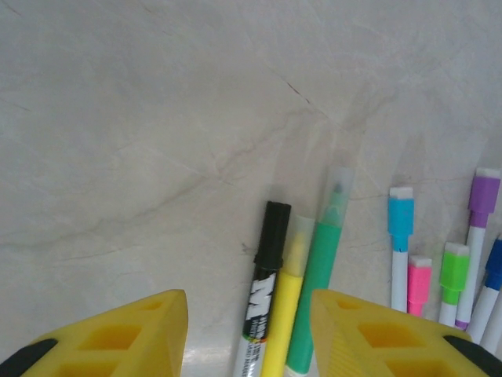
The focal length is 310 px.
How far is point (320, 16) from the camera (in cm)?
18.2
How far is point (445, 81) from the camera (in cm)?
20.2
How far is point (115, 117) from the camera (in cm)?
16.6
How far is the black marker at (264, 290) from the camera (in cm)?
18.1
